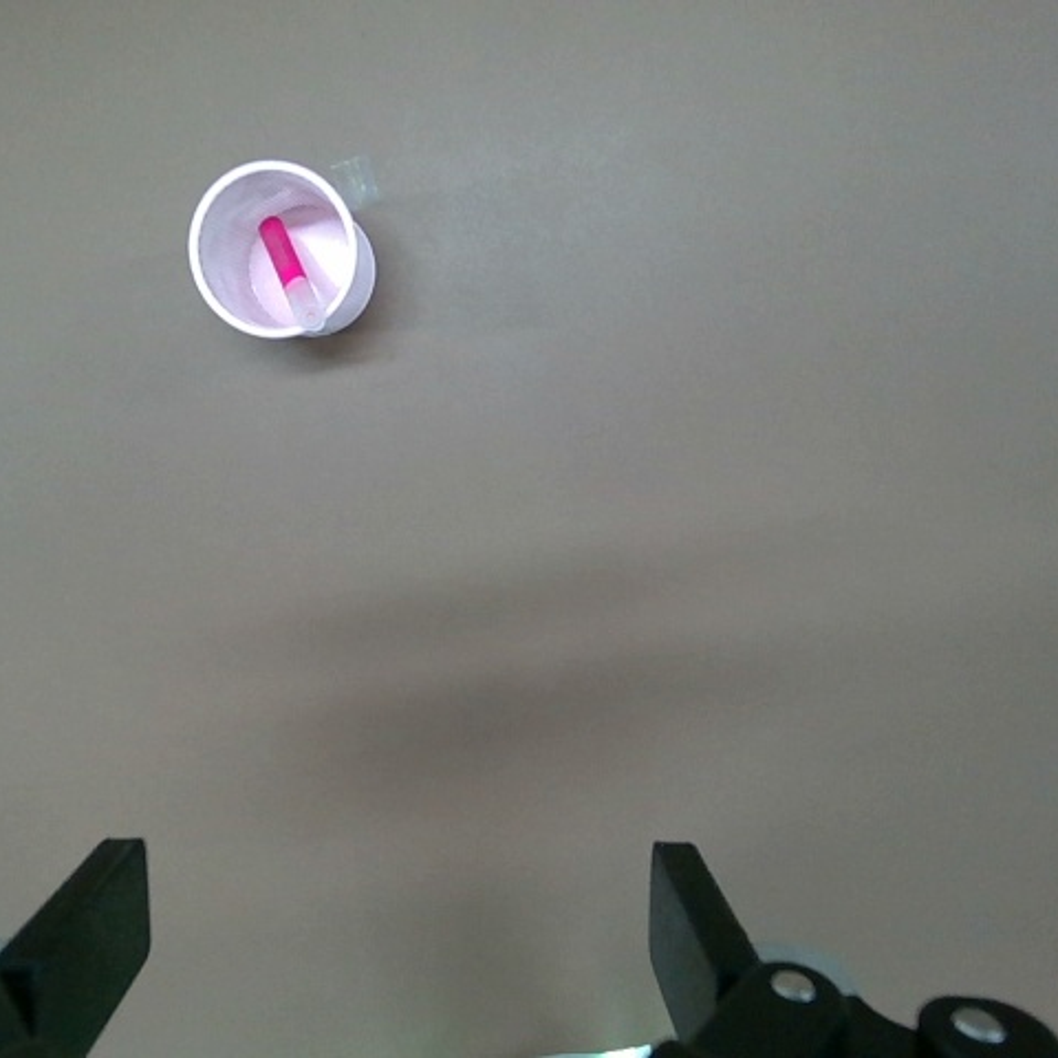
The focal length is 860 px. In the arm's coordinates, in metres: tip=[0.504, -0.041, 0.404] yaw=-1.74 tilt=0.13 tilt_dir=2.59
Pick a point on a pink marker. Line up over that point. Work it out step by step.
Pink marker: at (300, 292)
Where the gripper would land: (471, 504)
Gap right in the picture ~ -0.085 m
Gap up in the picture ~ 0.131 m
Picture right, in the arm's axes = (cos(yaw), sin(yaw)) = (cos(-1.74), sin(-1.74)) = (-0.168, -0.986)
Picture up, in the arm's axes = (-sin(yaw), cos(yaw)) = (0.986, -0.168)
Move = gap right * picture right + gap up * picture up = -0.085 * (-0.168, -0.986) + 0.131 * (0.986, -0.168) = (0.143, 0.062) m
Goal = tip + move = (0.504, -0.041) + (0.143, 0.062) = (0.647, 0.021) m
Distance to move = sqrt(0.143**2 + 0.062**2) = 0.156 m
Lined up already (within 0.02 m)? 0.156 >= 0.02, so no
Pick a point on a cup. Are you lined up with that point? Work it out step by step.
Cup: at (232, 265)
Where the gripper would land: (471, 504)
Gap right in the picture ~ -0.138 m
Gap up in the picture ~ 0.151 m
Picture right, in the arm's axes = (cos(yaw), sin(yaw)) = (cos(-1.74), sin(-1.74)) = (-0.168, -0.986)
Picture up, in the arm's axes = (-sin(yaw), cos(yaw)) = (0.986, -0.168)
Move = gap right * picture right + gap up * picture up = -0.138 * (-0.168, -0.986) + 0.151 * (0.986, -0.168) = (0.172, 0.111) m
Goal = tip + move = (0.504, -0.041) + (0.172, 0.111) = (0.676, 0.070) m
Distance to move = sqrt(0.172**2 + 0.111**2) = 0.205 m
Lined up (within 0.02 m)? 0.205 >= 0.02, so no
